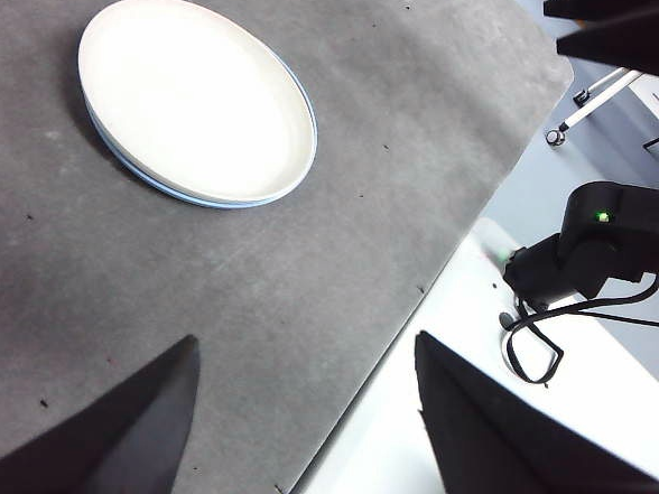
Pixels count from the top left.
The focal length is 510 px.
**Question:** Find how much the white plate near 196,102 is above or below the end effector axis, per the wrist camera. Report lengths in millimetres. Tell me briefly.
**Answer:** Approximately 16mm up.

**Question:** From where this photo was taken, how far away is the white plate near 196,102? Report lengths in millimetres. Tell me briefly.
**Answer:** Close to 449mm.

**Question:** Find the left/right offset of the white plate near 196,102 relative to the tips of the gripper. Report lengths in millimetres. Tell me briefly.
**Answer:** 100mm left, more or less.

